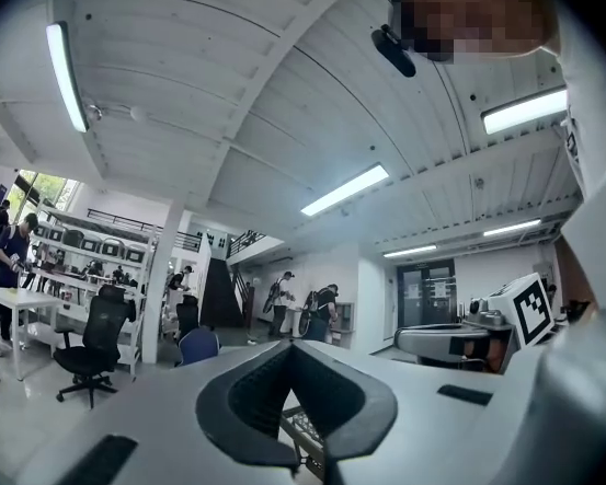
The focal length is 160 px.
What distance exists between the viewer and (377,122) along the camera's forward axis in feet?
4.60

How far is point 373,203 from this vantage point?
2429 millimetres

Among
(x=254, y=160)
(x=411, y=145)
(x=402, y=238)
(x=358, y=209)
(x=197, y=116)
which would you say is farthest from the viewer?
(x=402, y=238)

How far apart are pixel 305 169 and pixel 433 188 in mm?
1925

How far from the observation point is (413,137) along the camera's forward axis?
1473mm

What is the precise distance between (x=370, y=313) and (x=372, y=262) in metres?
1.31

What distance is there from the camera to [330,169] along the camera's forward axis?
2091mm

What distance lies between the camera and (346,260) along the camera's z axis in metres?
4.00

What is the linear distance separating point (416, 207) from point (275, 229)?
2.80 metres

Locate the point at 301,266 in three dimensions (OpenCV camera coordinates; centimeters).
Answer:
(-3.1, 75.9, 513.8)

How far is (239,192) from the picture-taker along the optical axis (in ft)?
8.54

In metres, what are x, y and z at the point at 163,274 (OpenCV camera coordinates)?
(-2.158, 0.456, 2.020)

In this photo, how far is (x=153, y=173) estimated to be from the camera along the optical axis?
198.0 cm

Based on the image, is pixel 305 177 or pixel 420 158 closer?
pixel 420 158

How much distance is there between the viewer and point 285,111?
1378 millimetres

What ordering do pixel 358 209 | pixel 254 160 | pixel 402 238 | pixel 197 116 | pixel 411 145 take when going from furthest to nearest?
pixel 402 238 → pixel 358 209 → pixel 254 160 → pixel 411 145 → pixel 197 116

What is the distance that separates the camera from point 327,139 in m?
1.67

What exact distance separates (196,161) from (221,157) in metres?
0.61

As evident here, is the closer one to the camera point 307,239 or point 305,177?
point 305,177

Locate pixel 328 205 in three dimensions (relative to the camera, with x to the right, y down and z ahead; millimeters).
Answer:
(325, -480, 2111)

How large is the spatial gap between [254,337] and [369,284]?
3.08 m

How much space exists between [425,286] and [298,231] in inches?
170.69

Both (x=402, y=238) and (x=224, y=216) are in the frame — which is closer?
(x=224, y=216)
